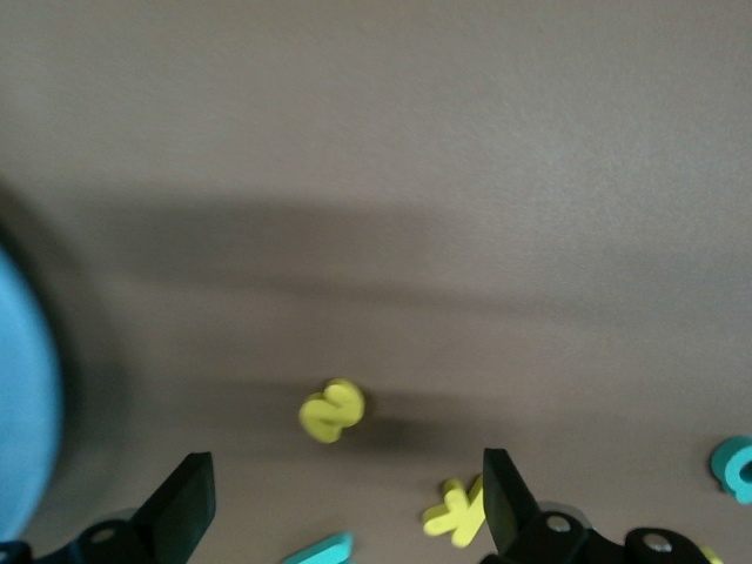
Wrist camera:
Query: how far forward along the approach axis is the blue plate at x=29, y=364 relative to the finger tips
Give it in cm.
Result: 1.8
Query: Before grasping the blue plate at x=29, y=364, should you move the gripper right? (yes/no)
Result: no
